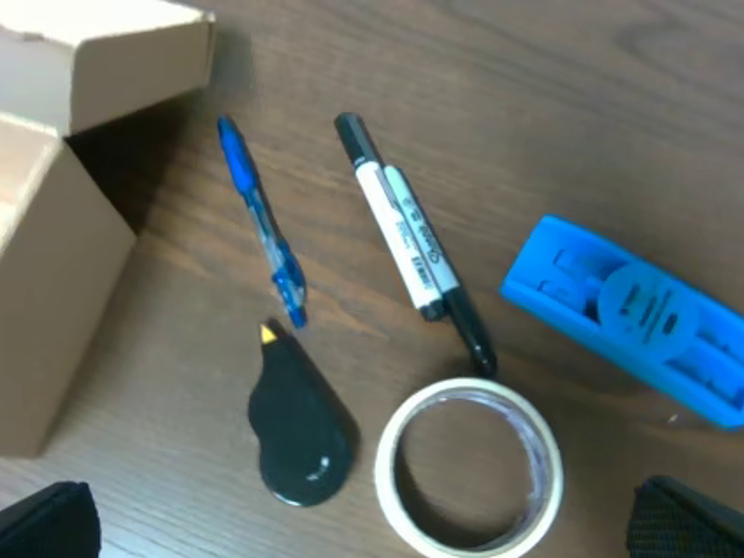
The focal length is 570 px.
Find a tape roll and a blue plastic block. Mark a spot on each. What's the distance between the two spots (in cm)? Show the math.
Tape roll: pixel (469, 388), depth: about 28.9 cm
Blue plastic block: pixel (593, 290), depth: about 30.7 cm
Offset in the image plane: about 8.7 cm
Depth offset = 30.7 - 28.9 = 1.8 cm
Distance = sqrt(offset in the image plane^2 + depth offset^2) = sqrt(8.7^2 + 1.8^2) = 8.9 cm
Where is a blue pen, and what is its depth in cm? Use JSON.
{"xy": [288, 281], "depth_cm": 31.7}
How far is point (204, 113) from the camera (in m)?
0.36
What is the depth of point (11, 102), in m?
0.25
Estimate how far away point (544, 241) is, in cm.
32.2
